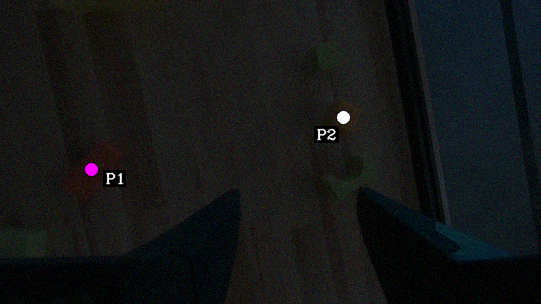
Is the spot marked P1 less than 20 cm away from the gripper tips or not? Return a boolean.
false
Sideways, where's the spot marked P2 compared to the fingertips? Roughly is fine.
right: 7 cm
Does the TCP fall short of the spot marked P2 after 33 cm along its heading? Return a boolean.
false
